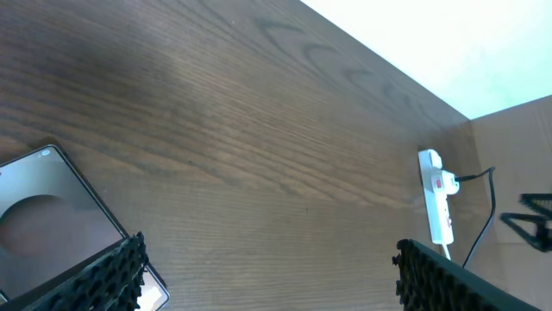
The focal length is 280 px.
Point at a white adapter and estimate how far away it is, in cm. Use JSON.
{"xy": [440, 182], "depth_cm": 59.0}
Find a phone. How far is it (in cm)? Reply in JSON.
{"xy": [60, 225], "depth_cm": 20.9}
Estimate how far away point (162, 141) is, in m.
0.282
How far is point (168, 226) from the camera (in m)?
0.267
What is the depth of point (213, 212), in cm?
29.9
